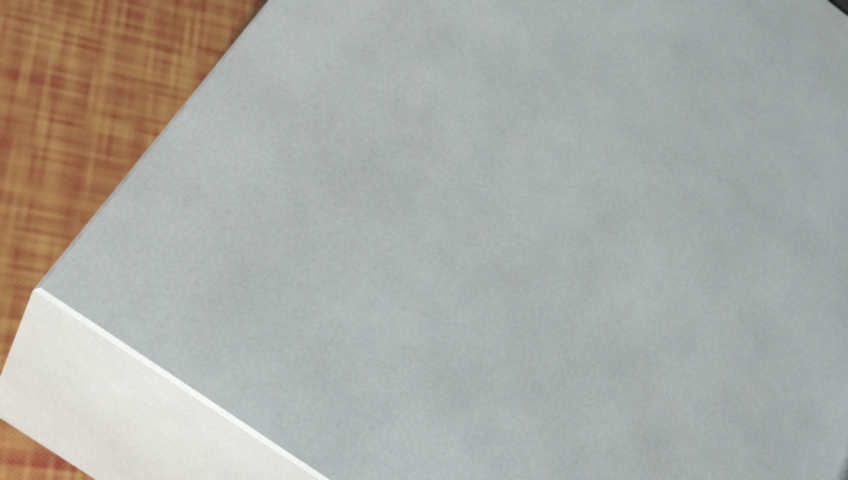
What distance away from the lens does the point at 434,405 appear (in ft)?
0.756

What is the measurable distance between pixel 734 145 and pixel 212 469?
15.1cm

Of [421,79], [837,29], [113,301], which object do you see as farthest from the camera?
[837,29]

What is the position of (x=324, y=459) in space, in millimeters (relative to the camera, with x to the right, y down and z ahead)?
(-18, 40, 216)

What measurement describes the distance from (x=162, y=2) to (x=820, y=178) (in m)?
0.187

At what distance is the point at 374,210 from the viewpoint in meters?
0.243

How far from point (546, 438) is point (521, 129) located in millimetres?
72

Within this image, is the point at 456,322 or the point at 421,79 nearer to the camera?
the point at 456,322

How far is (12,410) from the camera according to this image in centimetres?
26.3

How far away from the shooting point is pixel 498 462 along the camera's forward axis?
23.1 centimetres

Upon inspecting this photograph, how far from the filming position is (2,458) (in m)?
0.268

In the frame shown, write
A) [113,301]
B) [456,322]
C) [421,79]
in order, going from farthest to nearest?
[421,79] → [456,322] → [113,301]

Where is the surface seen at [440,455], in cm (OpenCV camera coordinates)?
(0.3, 4.1, 22.7)

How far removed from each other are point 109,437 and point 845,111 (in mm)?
208

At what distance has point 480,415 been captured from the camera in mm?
234

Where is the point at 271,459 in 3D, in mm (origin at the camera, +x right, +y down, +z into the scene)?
(-28, 41, 218)

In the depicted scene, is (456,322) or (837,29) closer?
(456,322)

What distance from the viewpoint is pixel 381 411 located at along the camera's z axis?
0.739 ft

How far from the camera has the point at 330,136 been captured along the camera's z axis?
0.806 ft

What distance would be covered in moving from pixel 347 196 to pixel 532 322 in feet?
0.154

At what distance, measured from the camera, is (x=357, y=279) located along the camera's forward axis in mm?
235

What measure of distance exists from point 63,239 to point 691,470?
162 millimetres

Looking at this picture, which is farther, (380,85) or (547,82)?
(547,82)
